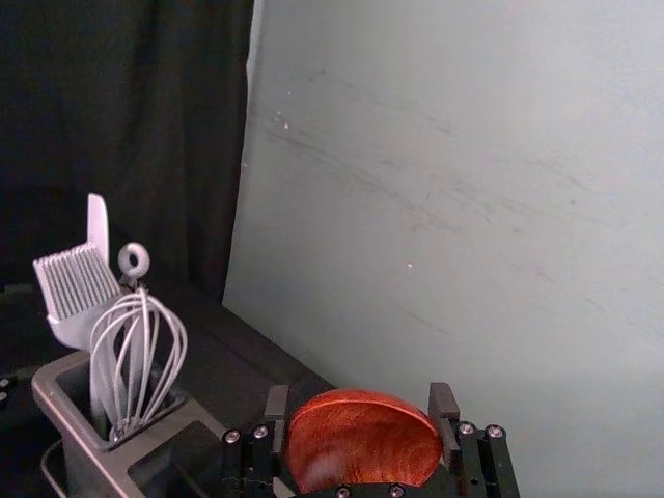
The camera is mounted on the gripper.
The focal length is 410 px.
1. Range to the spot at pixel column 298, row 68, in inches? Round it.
28 inches
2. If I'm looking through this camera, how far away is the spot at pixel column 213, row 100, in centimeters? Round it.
75 centimeters
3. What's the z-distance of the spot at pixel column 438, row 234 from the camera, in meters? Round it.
0.68 meters
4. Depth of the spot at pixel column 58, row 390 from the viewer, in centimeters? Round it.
23 centimeters
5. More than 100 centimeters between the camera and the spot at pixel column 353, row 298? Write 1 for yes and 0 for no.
0
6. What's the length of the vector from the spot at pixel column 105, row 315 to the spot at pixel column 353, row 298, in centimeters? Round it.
64 centimeters
